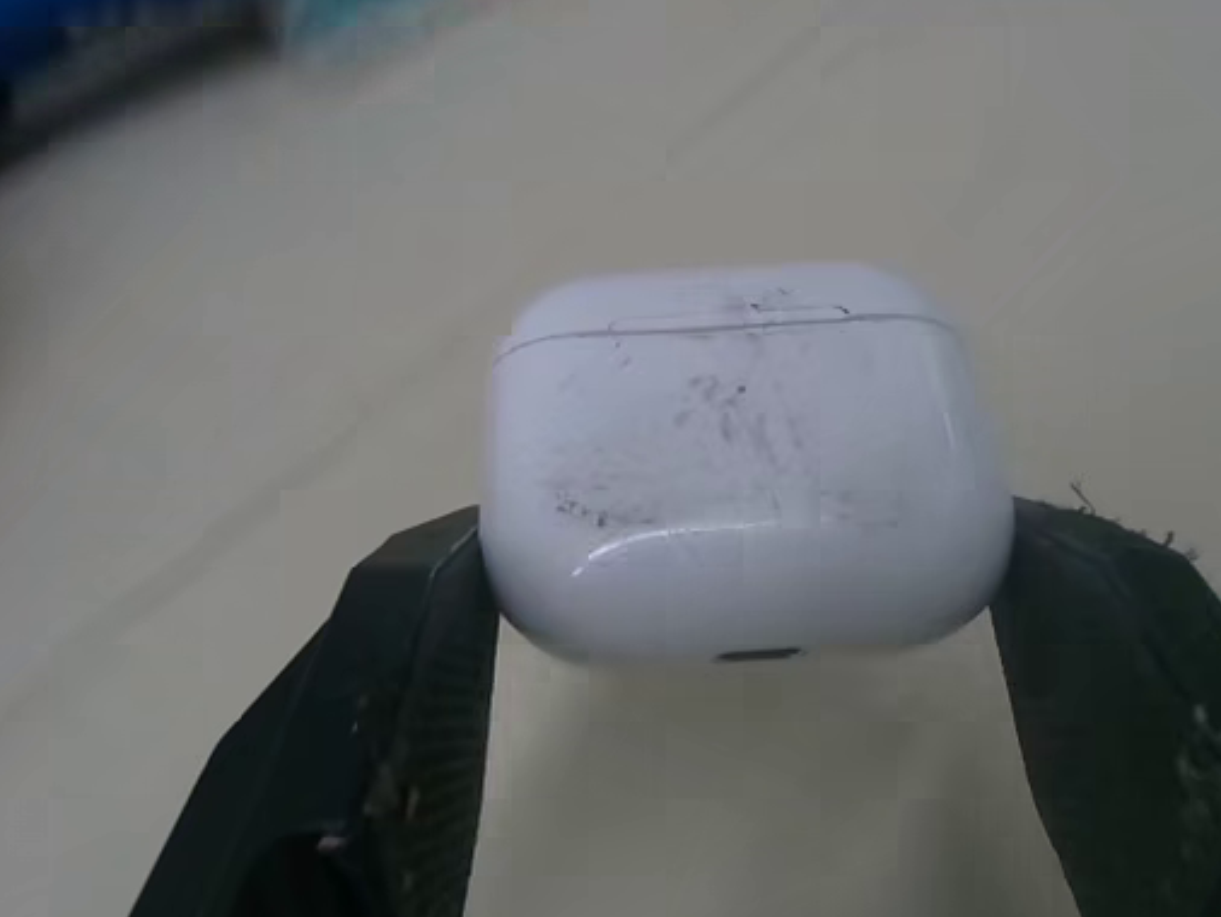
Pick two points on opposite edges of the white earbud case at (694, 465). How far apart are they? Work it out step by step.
Actual size ≈ 4.8 cm
Edge pixels: (486, 474), (997, 453)
Size in pixels = √((997 - 486)² + (474 - 453)²) = 511 px
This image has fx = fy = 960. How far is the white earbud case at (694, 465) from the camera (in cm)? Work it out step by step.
Distance from the camera = focal length × actual size / size in pixels = 960 × 4.8 / 511 = 9.0 cm
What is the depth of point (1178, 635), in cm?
6.7
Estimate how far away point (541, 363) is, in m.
0.093
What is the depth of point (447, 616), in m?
0.080
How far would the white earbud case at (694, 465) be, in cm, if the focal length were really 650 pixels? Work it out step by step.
Distance from the camera = focal length × actual size / size in pixels = 650 × 4.8 / 511 = 6.1 cm
